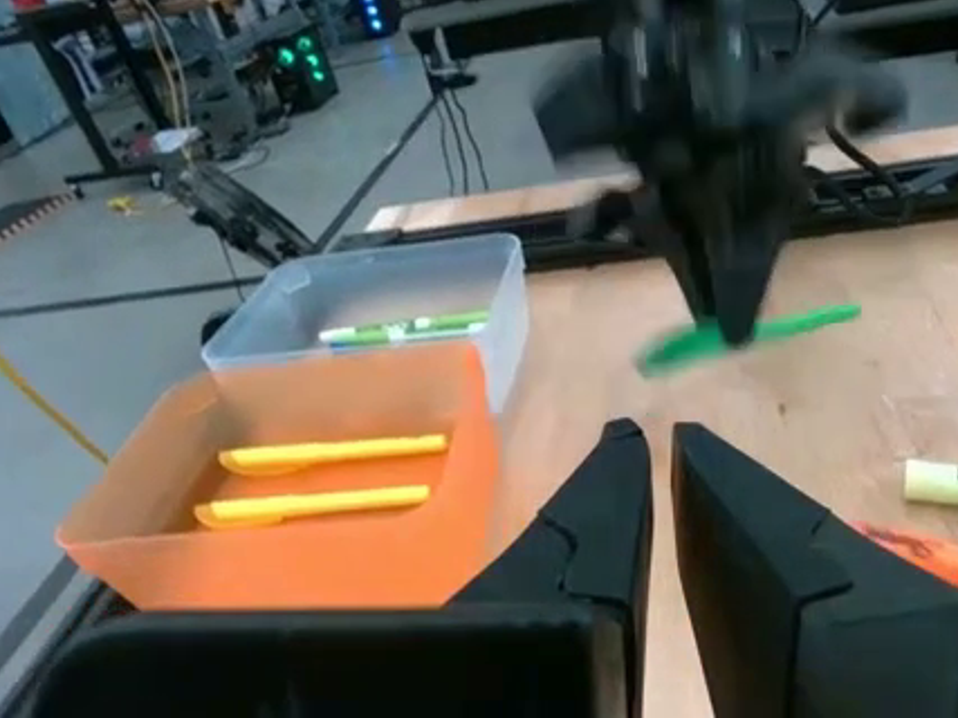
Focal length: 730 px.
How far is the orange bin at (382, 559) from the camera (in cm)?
33.9
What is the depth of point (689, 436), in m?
0.099
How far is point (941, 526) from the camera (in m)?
0.319
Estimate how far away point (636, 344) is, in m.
0.479
